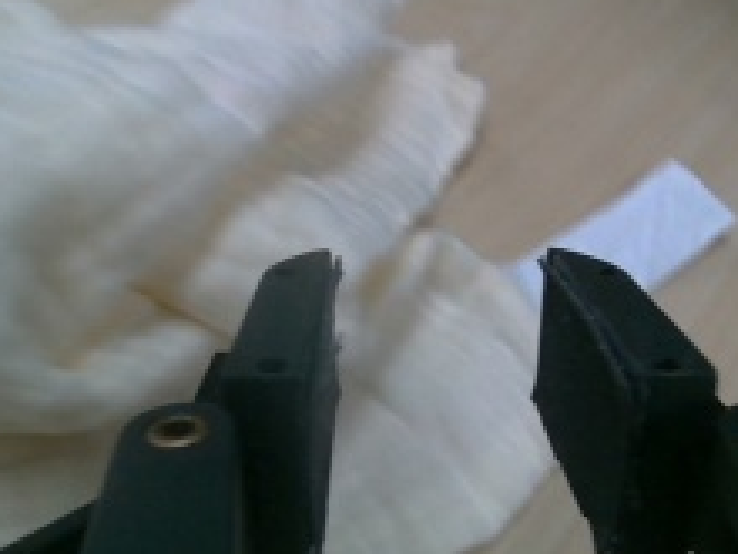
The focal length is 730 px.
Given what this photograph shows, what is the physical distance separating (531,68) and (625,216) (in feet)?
0.252

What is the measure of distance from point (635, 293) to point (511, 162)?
0.513 feet

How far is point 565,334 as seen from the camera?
0.090 metres

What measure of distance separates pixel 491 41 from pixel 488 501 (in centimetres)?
18.6

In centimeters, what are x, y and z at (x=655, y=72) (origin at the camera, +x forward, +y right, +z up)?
(29.6, 11.8, 8.4)

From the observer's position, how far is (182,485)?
6.1 cm

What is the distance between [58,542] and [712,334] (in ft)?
0.640

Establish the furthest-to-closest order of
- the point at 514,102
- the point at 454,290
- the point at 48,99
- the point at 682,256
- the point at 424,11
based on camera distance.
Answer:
the point at 424,11
the point at 514,102
the point at 682,256
the point at 454,290
the point at 48,99

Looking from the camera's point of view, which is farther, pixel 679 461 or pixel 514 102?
pixel 514 102

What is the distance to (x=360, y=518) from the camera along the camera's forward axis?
0.509ft

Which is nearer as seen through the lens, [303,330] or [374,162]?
[303,330]

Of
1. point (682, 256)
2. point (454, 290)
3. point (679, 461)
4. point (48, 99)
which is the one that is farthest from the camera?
point (682, 256)

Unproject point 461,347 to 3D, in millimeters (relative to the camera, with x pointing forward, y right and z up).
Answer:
(189, 24, -18)

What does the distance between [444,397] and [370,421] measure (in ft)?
0.067

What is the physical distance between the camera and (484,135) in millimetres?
245

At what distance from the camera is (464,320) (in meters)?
0.194

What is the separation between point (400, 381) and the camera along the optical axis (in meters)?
0.178

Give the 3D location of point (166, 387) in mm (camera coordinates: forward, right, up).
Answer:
(149, -41, -22)

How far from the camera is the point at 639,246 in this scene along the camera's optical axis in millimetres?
226

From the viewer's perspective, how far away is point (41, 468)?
146 millimetres

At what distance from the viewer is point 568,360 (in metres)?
0.089

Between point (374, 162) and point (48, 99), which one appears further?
point (374, 162)

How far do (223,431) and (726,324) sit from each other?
0.624ft
